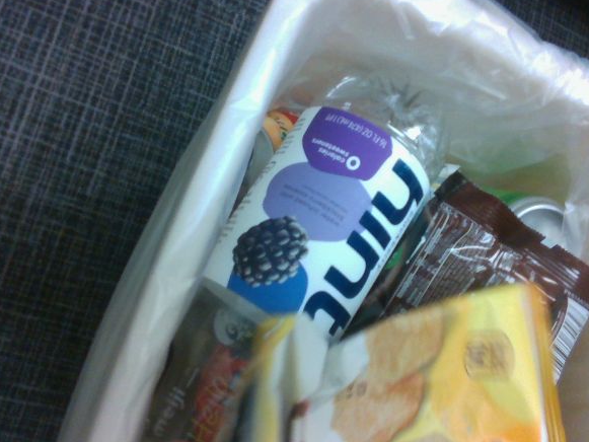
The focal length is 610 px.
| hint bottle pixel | 325,206 |
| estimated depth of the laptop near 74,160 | no laptop in this image |
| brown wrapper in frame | true |
